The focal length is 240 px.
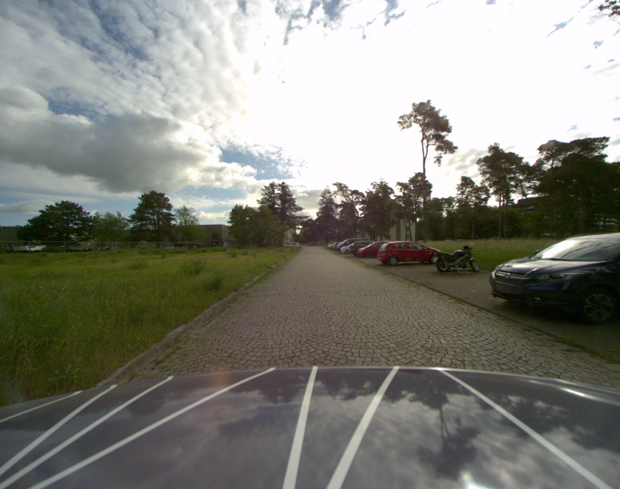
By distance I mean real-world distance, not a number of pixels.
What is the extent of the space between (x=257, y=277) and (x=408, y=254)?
8989 mm

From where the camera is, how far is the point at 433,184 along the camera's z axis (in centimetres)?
5808

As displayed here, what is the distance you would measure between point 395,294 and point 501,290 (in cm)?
273

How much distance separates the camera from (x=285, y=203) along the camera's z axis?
73.7m

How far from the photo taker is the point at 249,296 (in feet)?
25.9

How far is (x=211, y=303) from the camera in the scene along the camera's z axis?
6.32 metres

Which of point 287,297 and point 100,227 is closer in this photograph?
point 287,297

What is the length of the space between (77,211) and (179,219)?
1367 inches

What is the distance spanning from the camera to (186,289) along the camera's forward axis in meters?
6.94

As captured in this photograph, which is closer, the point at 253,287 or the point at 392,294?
the point at 392,294

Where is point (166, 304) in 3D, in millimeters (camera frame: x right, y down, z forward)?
(-3327, 1396, 5694)

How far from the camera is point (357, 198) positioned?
56819mm

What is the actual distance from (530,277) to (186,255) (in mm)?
28832

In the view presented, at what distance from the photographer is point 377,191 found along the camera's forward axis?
6799 cm

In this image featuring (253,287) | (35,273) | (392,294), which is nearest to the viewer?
(392,294)

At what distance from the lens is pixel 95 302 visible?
516 centimetres

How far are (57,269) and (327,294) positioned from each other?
18.1m

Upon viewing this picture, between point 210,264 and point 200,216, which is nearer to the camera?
point 210,264

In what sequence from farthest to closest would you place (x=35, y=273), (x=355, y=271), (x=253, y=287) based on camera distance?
(x=35, y=273)
(x=355, y=271)
(x=253, y=287)

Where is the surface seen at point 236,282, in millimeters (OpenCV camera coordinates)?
(-2730, 1420, 9119)

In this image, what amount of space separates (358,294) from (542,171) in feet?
201

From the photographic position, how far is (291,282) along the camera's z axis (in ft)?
32.4

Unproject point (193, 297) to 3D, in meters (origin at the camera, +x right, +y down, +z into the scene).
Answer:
(-3.09, 1.42, 6.49)
